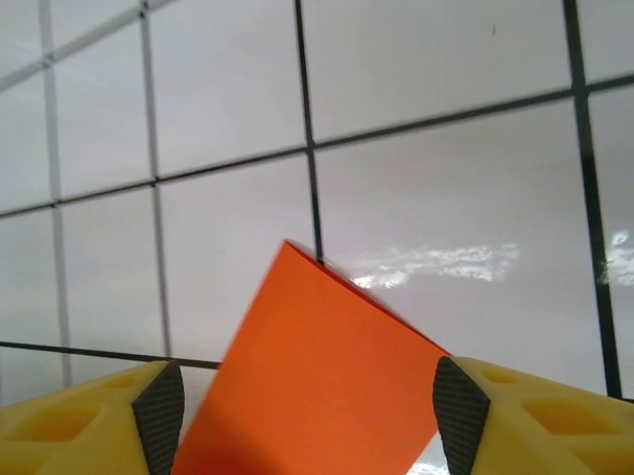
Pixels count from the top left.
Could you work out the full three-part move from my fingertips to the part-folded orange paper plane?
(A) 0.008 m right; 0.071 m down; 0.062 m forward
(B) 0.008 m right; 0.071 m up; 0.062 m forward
A
